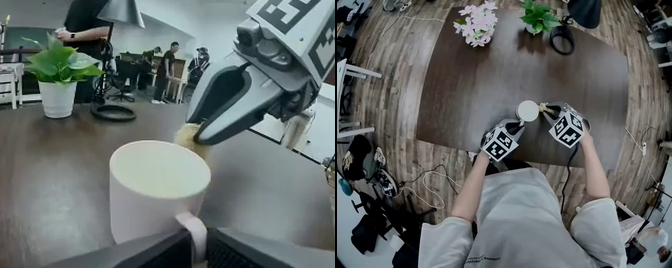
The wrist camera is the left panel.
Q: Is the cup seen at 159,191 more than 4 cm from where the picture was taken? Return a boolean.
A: true
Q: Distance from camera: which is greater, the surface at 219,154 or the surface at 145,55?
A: the surface at 145,55
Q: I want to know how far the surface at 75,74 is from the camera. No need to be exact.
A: 38 cm
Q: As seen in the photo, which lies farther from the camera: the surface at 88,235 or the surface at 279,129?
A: the surface at 279,129
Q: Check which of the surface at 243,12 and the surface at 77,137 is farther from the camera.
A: the surface at 243,12
